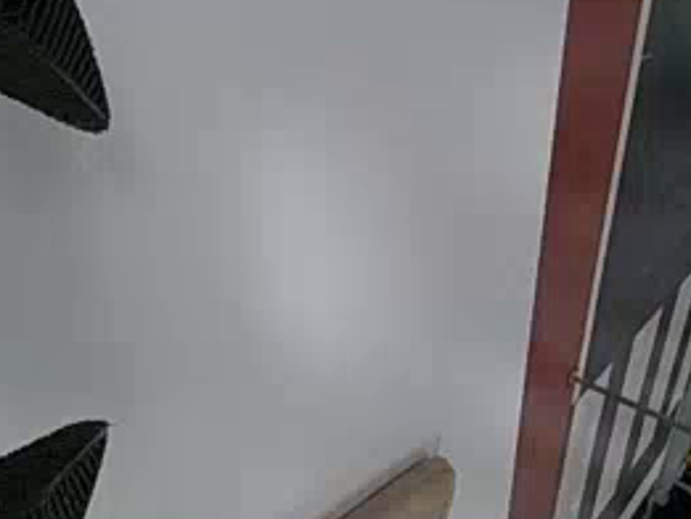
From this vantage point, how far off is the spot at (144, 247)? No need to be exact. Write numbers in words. Twenty-seven centimetres
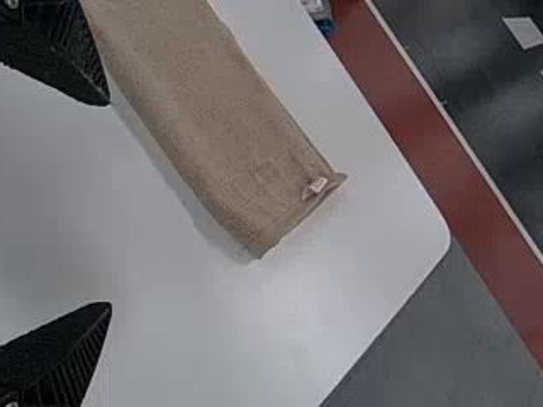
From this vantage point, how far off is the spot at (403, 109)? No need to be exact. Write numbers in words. Two hundred forty-two centimetres
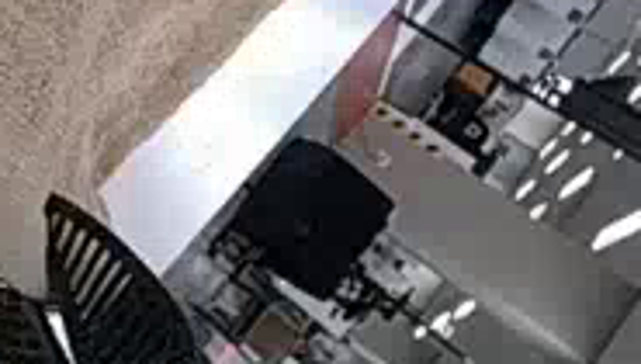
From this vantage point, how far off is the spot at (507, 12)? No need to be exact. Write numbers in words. Eight hundred sixty-three centimetres
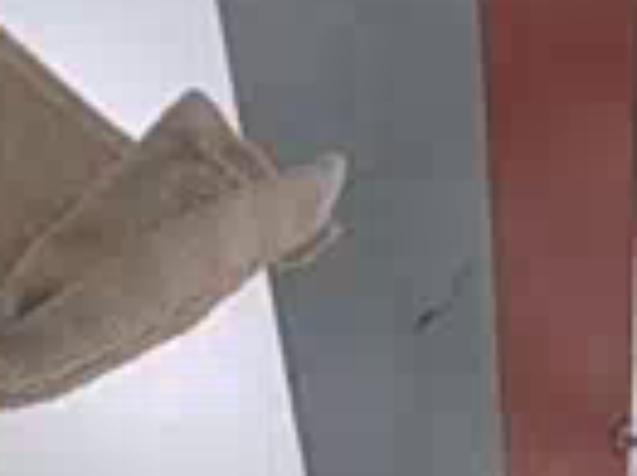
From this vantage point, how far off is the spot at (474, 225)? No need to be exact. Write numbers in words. Two hundred forty-six centimetres
